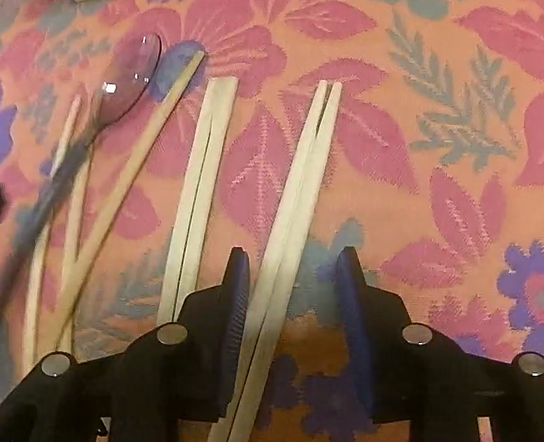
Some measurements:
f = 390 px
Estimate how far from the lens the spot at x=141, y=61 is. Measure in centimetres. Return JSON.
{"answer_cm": 18.2}

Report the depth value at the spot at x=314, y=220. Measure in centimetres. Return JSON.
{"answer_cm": 13.9}

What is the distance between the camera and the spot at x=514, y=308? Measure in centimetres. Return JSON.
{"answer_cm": 11.4}

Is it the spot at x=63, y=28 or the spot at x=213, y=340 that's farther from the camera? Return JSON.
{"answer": "spot at x=63, y=28"}

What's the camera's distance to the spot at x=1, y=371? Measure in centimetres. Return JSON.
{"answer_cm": 14.4}

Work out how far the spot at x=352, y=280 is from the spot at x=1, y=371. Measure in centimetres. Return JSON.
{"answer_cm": 17.0}

